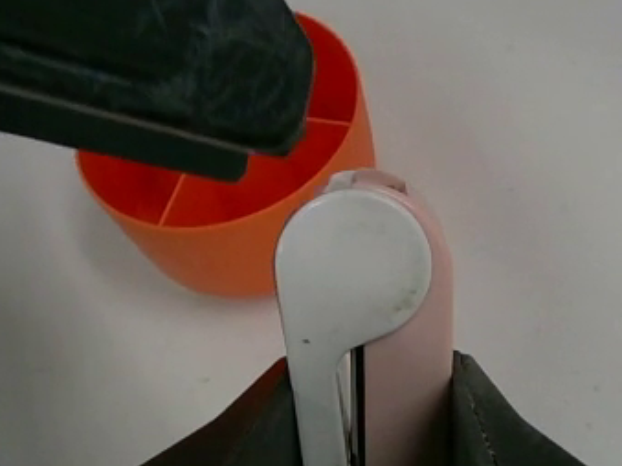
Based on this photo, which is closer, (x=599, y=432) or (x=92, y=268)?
(x=599, y=432)

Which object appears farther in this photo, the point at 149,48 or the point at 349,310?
the point at 349,310

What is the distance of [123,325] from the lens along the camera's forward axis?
0.432 metres

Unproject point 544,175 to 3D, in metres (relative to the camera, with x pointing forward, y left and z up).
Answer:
(0.423, -0.139, 0.035)

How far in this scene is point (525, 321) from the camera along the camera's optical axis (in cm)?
37.6

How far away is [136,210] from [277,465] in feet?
1.034

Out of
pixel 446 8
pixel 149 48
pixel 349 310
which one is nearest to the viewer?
pixel 149 48

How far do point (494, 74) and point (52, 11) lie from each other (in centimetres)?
43.2

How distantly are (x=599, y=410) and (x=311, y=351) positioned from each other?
271 millimetres

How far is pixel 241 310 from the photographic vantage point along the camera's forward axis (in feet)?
1.375

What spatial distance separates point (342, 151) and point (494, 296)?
11.9 cm

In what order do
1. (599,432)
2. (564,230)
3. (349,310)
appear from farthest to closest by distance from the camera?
(564,230)
(599,432)
(349,310)

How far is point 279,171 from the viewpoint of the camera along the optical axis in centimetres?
36.9

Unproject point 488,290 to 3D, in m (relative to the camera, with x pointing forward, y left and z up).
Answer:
(0.391, -0.098, -0.032)

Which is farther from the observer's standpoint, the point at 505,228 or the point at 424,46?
the point at 424,46

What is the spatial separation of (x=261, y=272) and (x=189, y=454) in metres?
0.280

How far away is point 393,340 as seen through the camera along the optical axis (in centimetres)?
12.2

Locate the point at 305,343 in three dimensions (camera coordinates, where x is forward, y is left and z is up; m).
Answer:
(0.123, 0.001, -0.019)

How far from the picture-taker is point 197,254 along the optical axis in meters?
0.356

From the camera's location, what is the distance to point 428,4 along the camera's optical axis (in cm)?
51.9

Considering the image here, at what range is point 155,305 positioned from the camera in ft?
1.426

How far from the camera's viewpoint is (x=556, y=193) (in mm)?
414

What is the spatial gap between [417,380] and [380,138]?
351mm
